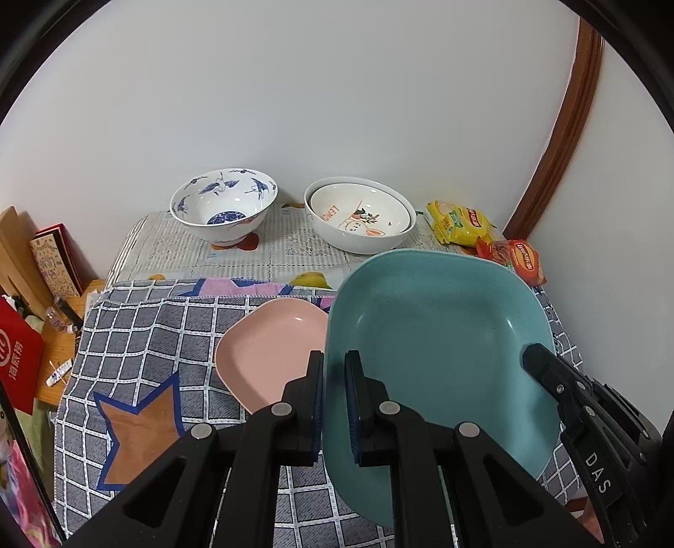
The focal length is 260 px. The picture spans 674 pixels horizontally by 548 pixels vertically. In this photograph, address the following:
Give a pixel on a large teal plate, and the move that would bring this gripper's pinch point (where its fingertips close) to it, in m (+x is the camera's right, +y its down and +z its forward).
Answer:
[442,358], offset (0.065, 0.004, 0.009)

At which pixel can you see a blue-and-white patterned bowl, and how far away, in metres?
(223, 207), 0.440 metres

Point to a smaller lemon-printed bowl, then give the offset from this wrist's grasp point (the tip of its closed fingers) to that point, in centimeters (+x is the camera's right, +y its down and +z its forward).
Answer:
(358, 215), offset (5.1, -18.9, 36.4)

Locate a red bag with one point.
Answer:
(16, 354)

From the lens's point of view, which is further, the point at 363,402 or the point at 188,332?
the point at 188,332

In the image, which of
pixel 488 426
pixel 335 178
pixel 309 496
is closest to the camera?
pixel 488 426

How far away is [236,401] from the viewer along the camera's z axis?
25.1cm

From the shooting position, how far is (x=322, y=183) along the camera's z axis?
18.30 inches

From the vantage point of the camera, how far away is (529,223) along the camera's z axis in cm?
58.8

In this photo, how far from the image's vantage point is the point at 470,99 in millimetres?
368

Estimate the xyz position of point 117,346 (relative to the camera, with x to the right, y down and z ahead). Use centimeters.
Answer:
(-29.0, 7.1, 25.5)

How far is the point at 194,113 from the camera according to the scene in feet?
1.083

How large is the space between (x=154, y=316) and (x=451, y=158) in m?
0.638

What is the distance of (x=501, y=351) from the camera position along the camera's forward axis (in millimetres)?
141

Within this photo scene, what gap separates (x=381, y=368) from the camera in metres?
0.134

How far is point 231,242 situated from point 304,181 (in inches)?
7.74

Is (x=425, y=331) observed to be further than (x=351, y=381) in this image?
Yes

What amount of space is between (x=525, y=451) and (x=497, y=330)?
83 mm

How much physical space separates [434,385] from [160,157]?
559 mm

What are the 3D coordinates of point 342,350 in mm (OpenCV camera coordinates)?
(5, 27, 122)

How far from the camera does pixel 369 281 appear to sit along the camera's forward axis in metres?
0.139

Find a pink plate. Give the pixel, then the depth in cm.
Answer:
(269, 350), 29.9 cm
